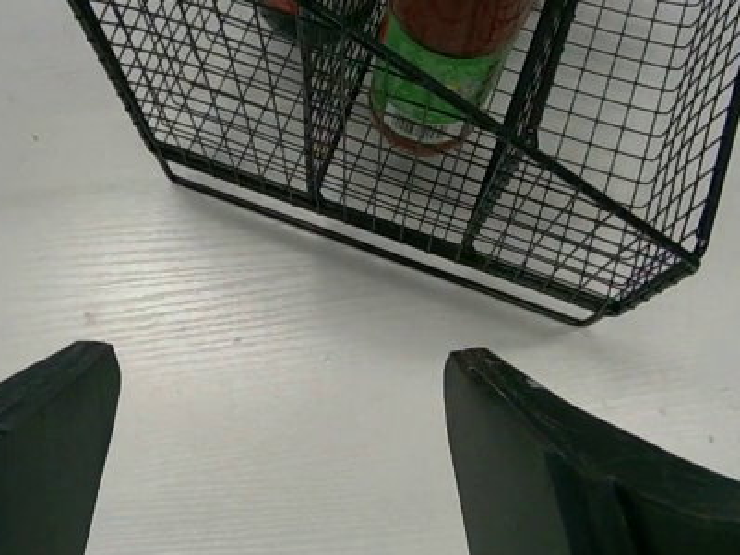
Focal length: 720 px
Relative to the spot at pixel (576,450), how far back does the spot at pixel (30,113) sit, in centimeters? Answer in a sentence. The distance from the camera to the spot at pixel (30,113) exceeds that to the spot at pixel (576,450) by 28.5 cm.
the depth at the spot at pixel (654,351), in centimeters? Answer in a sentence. From the look of it, the spot at pixel (654,351) is 36.2 cm from the camera.
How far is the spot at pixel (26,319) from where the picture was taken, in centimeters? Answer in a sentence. From the look of it, the spot at pixel (26,319) is 34.5 cm from the camera.
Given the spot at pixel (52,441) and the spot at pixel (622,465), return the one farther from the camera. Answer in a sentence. Out of the spot at pixel (52,441) and the spot at pixel (622,465), the one further from the camera is the spot at pixel (52,441).
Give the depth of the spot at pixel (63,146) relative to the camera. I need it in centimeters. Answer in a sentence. The camera sees the spot at pixel (63,146) at a depth of 37.1 cm.
